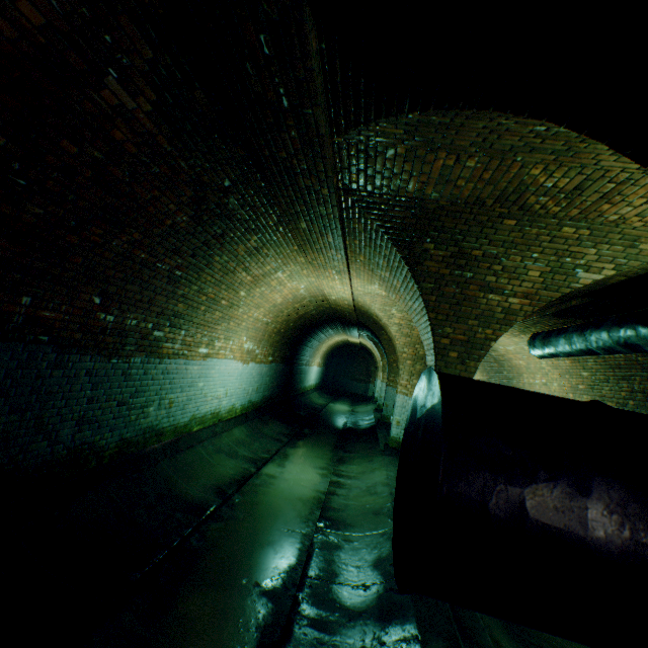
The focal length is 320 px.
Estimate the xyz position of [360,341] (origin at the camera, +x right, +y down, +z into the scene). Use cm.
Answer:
(278, 133, 2438)

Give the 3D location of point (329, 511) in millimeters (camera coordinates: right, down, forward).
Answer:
(103, 3465, 5977)

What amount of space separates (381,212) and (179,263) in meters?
3.09

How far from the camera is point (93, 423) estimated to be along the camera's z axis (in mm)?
4375

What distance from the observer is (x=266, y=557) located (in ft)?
14.8

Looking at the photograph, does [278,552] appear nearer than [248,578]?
No

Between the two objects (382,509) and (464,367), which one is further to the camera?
(382,509)

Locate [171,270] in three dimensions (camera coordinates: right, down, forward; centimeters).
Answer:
(-231, -81, 491)

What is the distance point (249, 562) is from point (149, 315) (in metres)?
3.76

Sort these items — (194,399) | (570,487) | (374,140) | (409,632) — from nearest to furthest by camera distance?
(570,487)
(374,140)
(409,632)
(194,399)

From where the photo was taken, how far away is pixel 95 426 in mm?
4418

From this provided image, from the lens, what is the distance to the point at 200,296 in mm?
5996

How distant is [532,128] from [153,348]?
5455mm

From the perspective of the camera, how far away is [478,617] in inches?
137

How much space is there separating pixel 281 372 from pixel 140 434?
28.2 ft

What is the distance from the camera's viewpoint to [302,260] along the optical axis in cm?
694

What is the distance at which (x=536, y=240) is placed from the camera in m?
3.89

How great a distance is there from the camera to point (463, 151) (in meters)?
2.83

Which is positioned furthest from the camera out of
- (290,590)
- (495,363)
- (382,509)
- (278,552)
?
(495,363)

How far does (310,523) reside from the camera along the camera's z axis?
5.66 m

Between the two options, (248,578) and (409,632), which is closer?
(409,632)

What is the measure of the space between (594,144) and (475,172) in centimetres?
92

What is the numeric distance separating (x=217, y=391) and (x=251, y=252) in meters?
3.81
